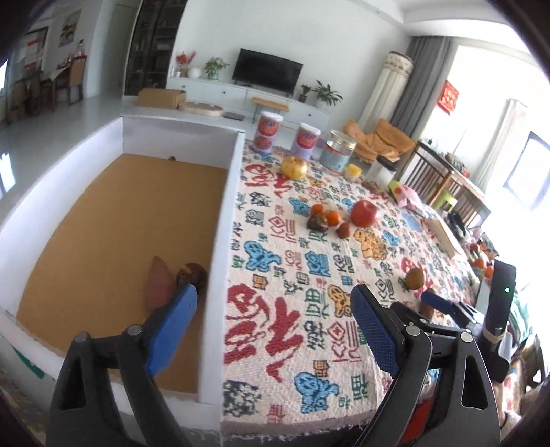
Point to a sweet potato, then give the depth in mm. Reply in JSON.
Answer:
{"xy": [159, 285], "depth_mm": 219}

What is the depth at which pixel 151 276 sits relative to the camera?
0.23 meters

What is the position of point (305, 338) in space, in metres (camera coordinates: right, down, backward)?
(0.043, 0.142, -0.245)

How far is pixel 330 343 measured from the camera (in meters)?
0.25

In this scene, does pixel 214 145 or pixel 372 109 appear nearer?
pixel 214 145

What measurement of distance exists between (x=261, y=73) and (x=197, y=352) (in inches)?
117.03

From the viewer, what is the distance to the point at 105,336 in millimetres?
158

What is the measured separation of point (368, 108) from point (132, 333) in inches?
123.16

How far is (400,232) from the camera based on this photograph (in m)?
0.52

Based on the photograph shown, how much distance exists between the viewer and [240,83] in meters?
2.35

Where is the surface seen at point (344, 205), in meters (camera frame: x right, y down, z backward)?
(0.183, -0.056, -0.515)

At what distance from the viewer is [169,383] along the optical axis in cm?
15.5

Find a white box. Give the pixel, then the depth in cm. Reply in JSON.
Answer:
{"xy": [223, 240], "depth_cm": 19.6}

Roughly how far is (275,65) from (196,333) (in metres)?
2.97

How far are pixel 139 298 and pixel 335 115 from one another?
3110mm

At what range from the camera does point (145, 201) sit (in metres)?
0.32

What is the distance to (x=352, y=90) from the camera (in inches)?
92.97

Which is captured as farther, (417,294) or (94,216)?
(417,294)

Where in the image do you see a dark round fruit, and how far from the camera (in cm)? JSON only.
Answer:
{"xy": [193, 273], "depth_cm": 23.4}

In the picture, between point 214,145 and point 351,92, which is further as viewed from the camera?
point 351,92
